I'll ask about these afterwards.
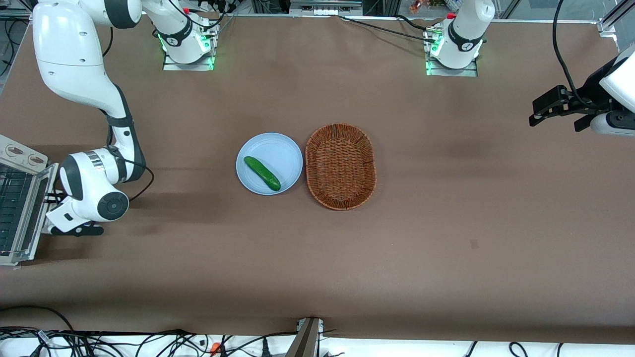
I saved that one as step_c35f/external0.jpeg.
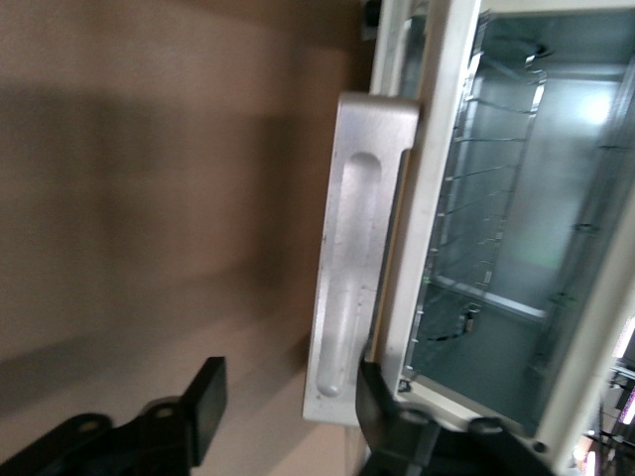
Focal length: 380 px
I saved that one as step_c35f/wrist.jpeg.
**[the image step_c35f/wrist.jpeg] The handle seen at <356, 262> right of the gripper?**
Yep

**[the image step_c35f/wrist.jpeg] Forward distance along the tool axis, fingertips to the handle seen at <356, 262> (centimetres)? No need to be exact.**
Approx. 1 cm.

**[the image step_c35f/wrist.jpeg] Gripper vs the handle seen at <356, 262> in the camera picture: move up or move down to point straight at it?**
Shift up.

